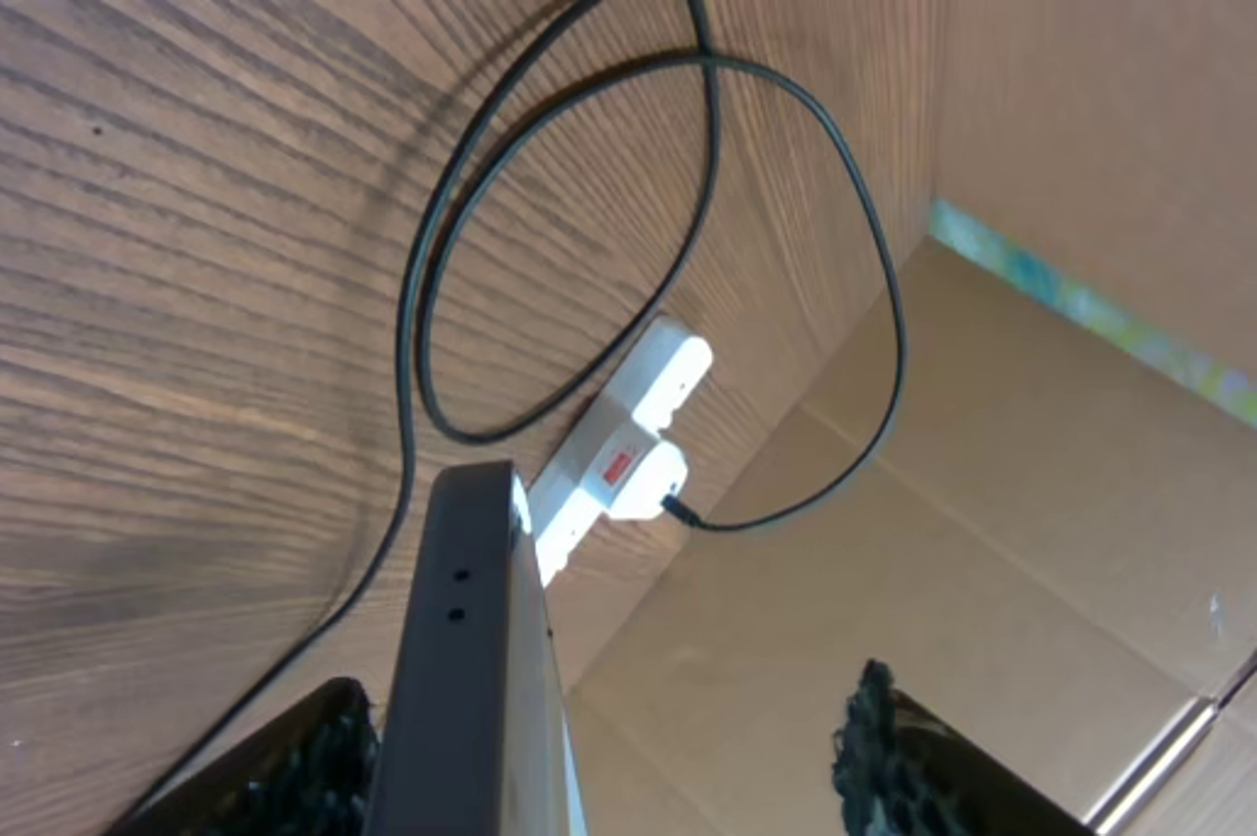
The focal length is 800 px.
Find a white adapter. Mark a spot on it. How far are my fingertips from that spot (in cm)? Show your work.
Where the fingertips would meet: at (615, 722), depth ≈ 9.5 cm
White adapter: at (612, 473), depth ≈ 41.8 cm
Forward = object depth - fingertip depth = 41.8 - 9.5 = 32.3 cm
Right of the fingertips ≈ -0.5 cm
Down from the fingertips ≈ -1.7 cm
Distance = √(forward² + right² + down²) = √(32.3² + (-0.5)² + (-1.7)²) = 32.3 cm
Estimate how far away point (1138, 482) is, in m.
0.69
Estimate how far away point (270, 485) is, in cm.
28.2
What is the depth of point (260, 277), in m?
0.23
